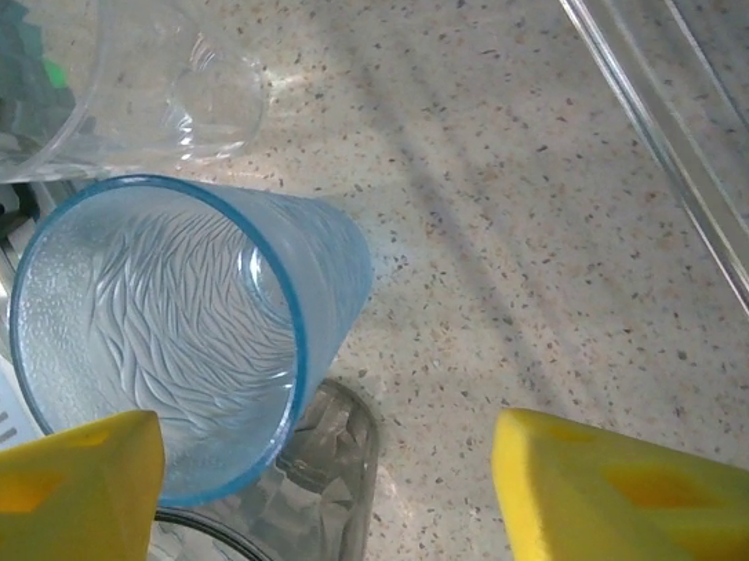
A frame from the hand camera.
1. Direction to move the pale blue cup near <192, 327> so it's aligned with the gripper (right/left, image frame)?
right
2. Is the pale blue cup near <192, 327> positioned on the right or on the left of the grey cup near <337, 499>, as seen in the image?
left
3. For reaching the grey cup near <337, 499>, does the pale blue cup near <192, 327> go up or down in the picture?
down
